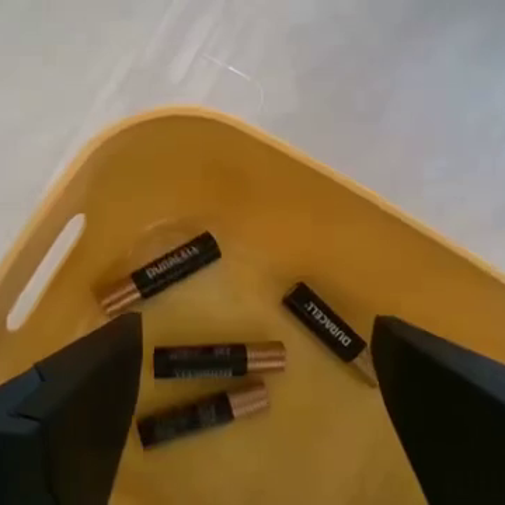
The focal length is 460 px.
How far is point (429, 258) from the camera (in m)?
0.115
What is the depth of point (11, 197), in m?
0.158
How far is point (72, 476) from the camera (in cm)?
7.0
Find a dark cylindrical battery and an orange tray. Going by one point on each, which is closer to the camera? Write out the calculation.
Dark cylindrical battery: pixel (219, 359), depth: about 14.9 cm
Orange tray: pixel (181, 173), depth: about 12.8 cm
Comparison: 12.8 < 14.9
Closer: orange tray
